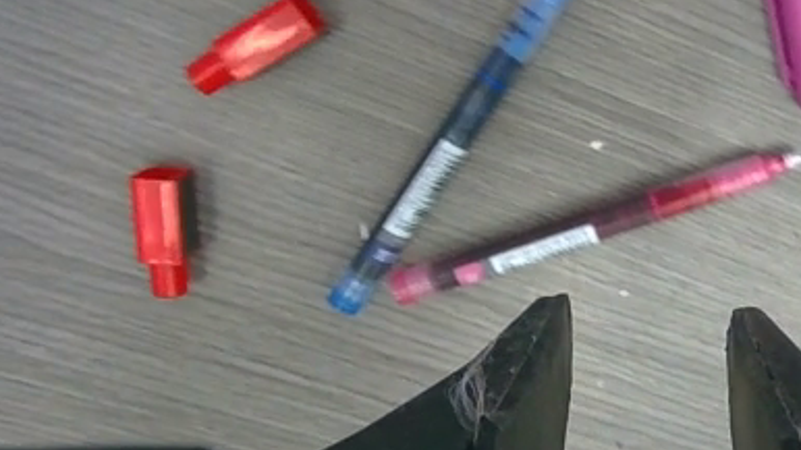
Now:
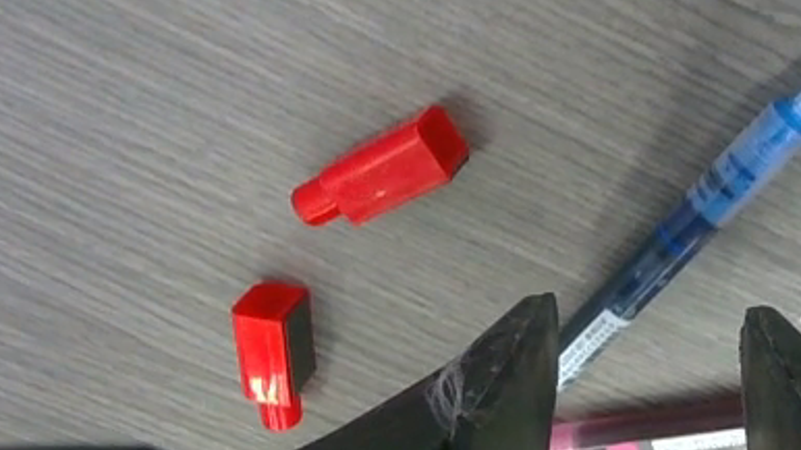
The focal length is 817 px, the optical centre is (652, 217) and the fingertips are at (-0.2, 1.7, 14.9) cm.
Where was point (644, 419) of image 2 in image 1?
[482, 250]
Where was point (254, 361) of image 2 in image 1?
[143, 248]
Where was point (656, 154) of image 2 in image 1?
[469, 20]
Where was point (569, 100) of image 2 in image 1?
out of view
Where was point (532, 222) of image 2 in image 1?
[380, 86]
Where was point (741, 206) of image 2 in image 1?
[535, 46]
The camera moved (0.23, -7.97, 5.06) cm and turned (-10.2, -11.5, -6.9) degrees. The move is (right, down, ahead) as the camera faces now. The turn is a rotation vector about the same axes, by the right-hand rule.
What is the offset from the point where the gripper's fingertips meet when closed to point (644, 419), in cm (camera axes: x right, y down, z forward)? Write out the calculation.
Match in image 1: (482, 250)
Lens distortion: small
With the camera's turn undone = (482, 250) rotated by (10.2, 11.5, 6.9) degrees = (654, 94)
Parallax in y = 94 − 419 = -325 px
Pixels from centre = 94 − 217 = -123 px
Depth = (focal length × move down − pixels from centre × move ahead) / parallax = (817 × (-7.97) − (-123) × 5.06) / (-325) = (-6511.49 − (-622.38)) / (-325) = -5889.11 / (-325) = 18.1 cm
Right of the camera = (x − centre x) × depth / focal length = (644 − 652) × 18.1 / 817 = -0.2 cm
Down from the camera = (y − centre y) × depth / focal length = (419 − 217) × 18.1 / 817 = 4.5 cm
Offset = (right, down, depth) − fingertips = (-0.2, 4.5, 18.1) − (-0.2, 1.7, 14.9) = (0.0, 2.8, 3.2) cm
If I closed now, would that point be between the fingertips? no
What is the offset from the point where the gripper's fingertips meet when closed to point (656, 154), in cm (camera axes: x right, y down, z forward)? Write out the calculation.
Match in image 1: (469, 20)
Lens distortion: small
With the camera's turn undone = (469, 20) rotated by (10.2, 11.5, 6.9) degrees = (665, -148)
Parallax in y = -148 − 154 = -302 px
Pixels from centre = -148 − 217 = -365 px
Depth = (focal length × move down − pixels from centre × move ahead) / parallax = (817 × (-7.97) − (-365) × 5.06) / (-302) = (-6511.49 − (-1846.9)) / (-302) = -4664.59 / (-302) = 15.4 cm
Right of the camera = (x − centre x) × depth / focal length = (656 − 652) × 15.4 / 817 = 0.1 cm
Down from the camera = (y − centre y) × depth / focal length = (154 − 217) × 15.4 / 817 = -1.2 cm
Offset = (right, down, depth) − fingertips = (0.1, -1.2, 15.4) − (-0.2, 1.7, 14.9) = (0.3, -2.9, 0.5) cm
If I closed now, would that point be between the fingertips? no
